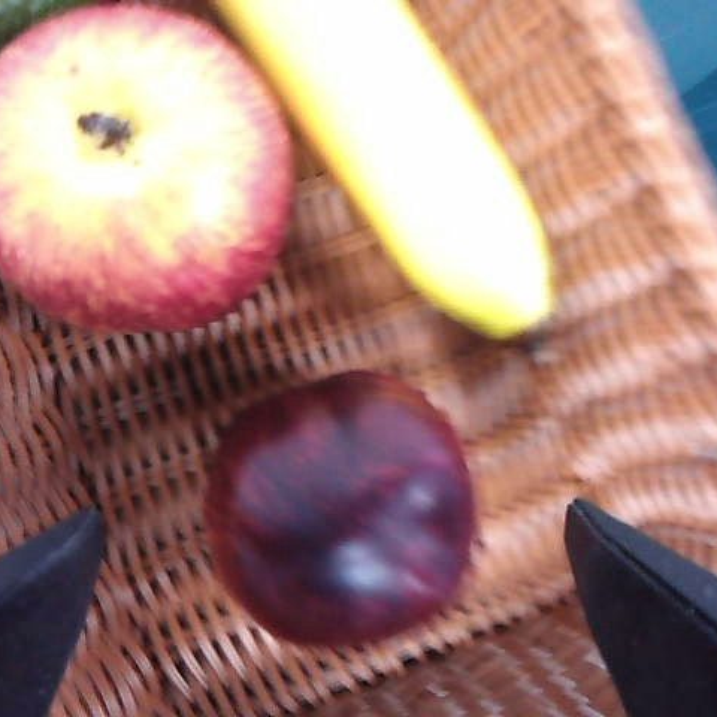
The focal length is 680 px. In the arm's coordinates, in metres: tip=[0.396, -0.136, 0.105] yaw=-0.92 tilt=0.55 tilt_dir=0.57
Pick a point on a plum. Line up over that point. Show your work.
Plum: pixel (341, 507)
Where the gripper would land: (341, 521)
Error right in the image: about 0.001 m
Error up in the image: about 0.003 m
Image right, in the arm's axes = (cos(yaw), sin(yaw)) = (cos(-0.92), sin(-0.92)) = (0.606, -0.796)
Image up, in the arm's axes = (-sin(yaw), cos(yaw)) = (0.796, 0.606)
Move = error right * image right + error up * image up = 0.001 * (0.606, -0.796) + 0.003 * (0.796, 0.606) = (0.003, 0.001) m
Target = tip + move = (0.396, -0.136) + (0.003, 0.001) = (0.399, -0.135) m
Distance to move = sqrt(0.003^2 + 0.001^2) = 0.003 m
Lined up to begin with (within 0.02 m)? 0.003 < 0.02, so yes
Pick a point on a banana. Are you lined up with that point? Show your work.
Banana: pixel (393, 150)
Where the gripper would land: (341, 521)
Error right in the image: about 0.014 m
Error up in the image: about 0.084 m
Image right, in the arm's axes = (cos(yaw), sin(yaw)) = (cos(-0.92), sin(-0.92)) = (0.606, -0.796)
Image up, in the arm's axes = (-sin(yaw), cos(yaw)) = (0.796, 0.606)
Move = error right * image right + error up * image up = 0.014 * (0.606, -0.796) + 0.084 * (0.796, 0.606) = (0.075, 0.040) m
Target = tip + move = (0.396, -0.136) + (0.075, 0.040) = (0.471, -0.096) m
Distance to move = sqrt(0.075^2 + 0.040^2) = 0.085 m
Lined up (within 0.02 m)? 0.085 >= 0.02, so no
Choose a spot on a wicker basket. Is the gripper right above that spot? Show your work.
Wicker basket: pixel (625, 375)
Where the gripper would land: (341, 521)
Error right in the image: about 0.073 m
Error up in the image: about 0.033 m
Image right, in the arm's axes = (cos(yaw), sin(yaw)) = (cos(-0.92), sin(-0.92)) = (0.606, -0.796)
Image up, in the arm's axes = (-sin(yaw), cos(yaw)) = (0.796, 0.606)
Move = error right * image right + error up * image up = 0.073 * (0.606, -0.796) + 0.033 * (0.796, 0.606) = (0.071, -0.038) m
Target = tip + move = (0.396, -0.136) + (0.071, -0.038) = (0.467, -0.174) m
Distance to move = sqrt(0.071^2 + (-0.038)^2) = 0.081 m
Lined up (within 0.02 m)? 0.081 >= 0.02, so no
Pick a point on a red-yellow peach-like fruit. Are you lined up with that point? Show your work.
Red-yellow peach-like fruit: pixel (124, 163)
Where the gripper would land: (341, 521)
Error right in the image: about -0.040 m
Error up in the image: about 0.066 m
Image right, in the arm's axes = (cos(yaw), sin(yaw)) = (cos(-0.92), sin(-0.92)) = (0.606, -0.796)
Image up, in the arm's axes = (-sin(yaw), cos(yaw)) = (0.796, 0.606)
Move = error right * image right + error up * image up = -0.040 * (0.606, -0.796) + 0.066 * (0.796, 0.606) = (0.028, 0.072) m
Target = tip + move = (0.396, -0.136) + (0.028, 0.072) = (0.424, -0.064) m
Distance to move = sqrt(0.028^2 + 0.072^2) = 0.077 m
Lined up (within 0.02 m)? 0.077 >= 0.02, so no
